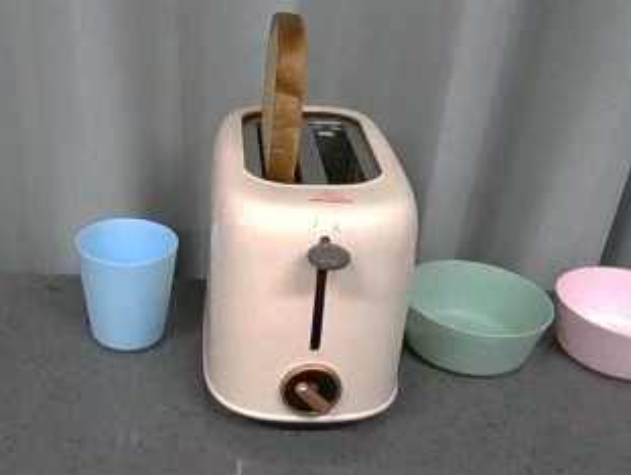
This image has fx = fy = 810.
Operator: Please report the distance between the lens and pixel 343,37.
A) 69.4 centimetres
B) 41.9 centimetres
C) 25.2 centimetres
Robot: A
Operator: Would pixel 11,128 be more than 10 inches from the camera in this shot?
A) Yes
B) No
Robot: A
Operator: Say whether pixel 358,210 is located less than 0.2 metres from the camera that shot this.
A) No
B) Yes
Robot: A
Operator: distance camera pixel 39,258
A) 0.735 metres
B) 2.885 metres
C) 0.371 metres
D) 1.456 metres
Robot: A
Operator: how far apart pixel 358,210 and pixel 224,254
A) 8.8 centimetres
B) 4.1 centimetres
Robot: A
